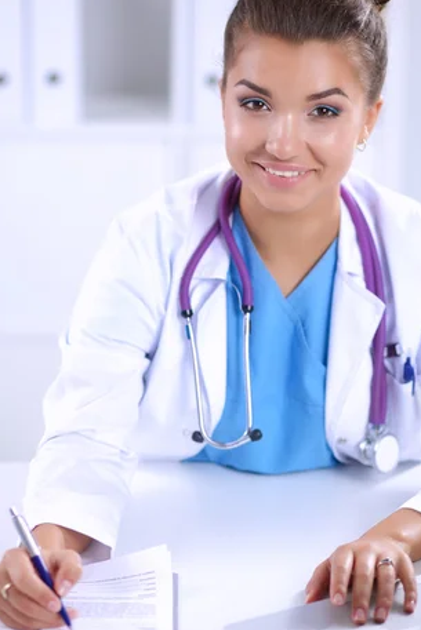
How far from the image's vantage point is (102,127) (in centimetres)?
280

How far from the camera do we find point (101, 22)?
292cm

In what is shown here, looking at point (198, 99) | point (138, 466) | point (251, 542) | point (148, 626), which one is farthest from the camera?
point (198, 99)

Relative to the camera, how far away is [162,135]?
2826 mm

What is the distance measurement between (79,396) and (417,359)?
1.61 ft

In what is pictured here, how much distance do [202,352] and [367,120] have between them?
378mm

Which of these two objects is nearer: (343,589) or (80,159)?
(343,589)

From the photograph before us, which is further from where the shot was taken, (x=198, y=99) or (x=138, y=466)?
(x=198, y=99)

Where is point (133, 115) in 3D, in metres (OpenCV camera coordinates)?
(-0.21, -0.55, 2.91)

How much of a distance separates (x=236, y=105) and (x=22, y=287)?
1666 mm

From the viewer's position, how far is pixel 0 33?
2.68 metres

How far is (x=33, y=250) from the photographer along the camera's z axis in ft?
9.41

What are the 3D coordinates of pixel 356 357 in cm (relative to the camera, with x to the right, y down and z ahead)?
(19, 6, 141)

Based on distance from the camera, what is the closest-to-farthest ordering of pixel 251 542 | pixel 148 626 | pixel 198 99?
pixel 148 626 < pixel 251 542 < pixel 198 99

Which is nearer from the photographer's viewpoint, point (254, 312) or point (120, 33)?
point (254, 312)

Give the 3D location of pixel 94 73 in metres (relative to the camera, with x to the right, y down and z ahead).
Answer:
(-0.32, -0.67, 2.96)

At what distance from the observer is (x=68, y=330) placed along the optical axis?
1.38m

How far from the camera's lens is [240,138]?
4.33 ft

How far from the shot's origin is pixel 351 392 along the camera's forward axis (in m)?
1.40

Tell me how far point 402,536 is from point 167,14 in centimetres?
210

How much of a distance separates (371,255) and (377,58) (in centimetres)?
26

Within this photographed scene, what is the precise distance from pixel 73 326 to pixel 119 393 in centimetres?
12

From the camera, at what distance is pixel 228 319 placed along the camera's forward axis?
4.67 ft
